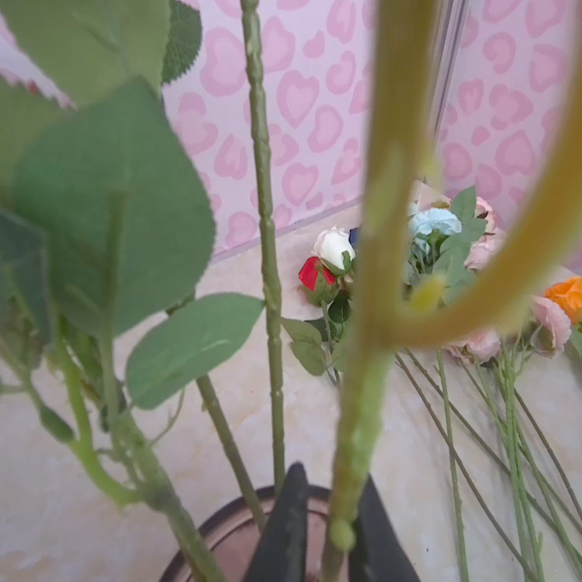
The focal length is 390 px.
Q: How far are the pincers' tips from the green stem at (463, 564)? No need to be exact. Tell me briefly.
A: From the end effector fingertips to the green stem at (463, 564) it is 12 inches.
